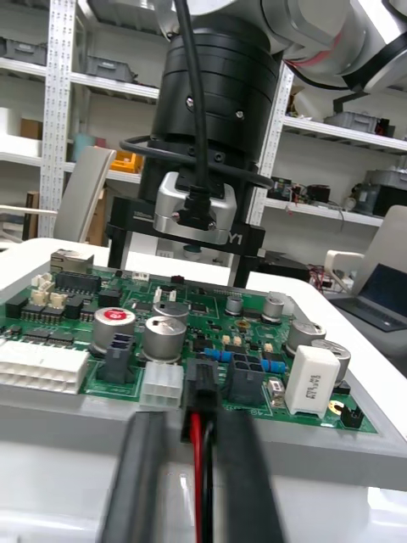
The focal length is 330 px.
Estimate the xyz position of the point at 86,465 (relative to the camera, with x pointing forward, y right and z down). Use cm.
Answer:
(12.2, -4.3, 7.3)

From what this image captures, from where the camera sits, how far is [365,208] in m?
2.81

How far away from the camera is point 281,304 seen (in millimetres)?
213

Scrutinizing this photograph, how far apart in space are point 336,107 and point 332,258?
162.7 cm

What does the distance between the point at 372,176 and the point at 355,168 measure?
0.24 meters

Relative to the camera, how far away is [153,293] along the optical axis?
8.94 inches

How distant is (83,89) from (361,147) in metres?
2.39

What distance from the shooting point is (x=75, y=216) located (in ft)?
3.51

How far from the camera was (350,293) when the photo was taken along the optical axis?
5.946ft

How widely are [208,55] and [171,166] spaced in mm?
75

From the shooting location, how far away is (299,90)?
102.17 inches

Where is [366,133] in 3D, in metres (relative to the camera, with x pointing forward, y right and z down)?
(2.478, 1.247, -1.028)

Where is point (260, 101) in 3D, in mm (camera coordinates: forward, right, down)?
(230, 42, -118)

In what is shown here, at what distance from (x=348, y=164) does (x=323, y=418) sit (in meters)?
3.33

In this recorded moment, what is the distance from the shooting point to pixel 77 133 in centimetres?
256.0

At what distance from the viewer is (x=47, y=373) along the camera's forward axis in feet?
0.39

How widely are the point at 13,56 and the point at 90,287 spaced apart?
8.784 feet

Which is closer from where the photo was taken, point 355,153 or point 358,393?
point 358,393

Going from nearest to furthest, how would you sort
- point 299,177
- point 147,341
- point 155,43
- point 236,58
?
1. point 147,341
2. point 236,58
3. point 155,43
4. point 299,177

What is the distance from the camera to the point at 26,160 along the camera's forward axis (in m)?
2.36

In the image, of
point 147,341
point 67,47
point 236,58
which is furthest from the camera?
point 67,47

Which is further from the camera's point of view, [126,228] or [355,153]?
[355,153]

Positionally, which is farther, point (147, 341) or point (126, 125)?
point (126, 125)
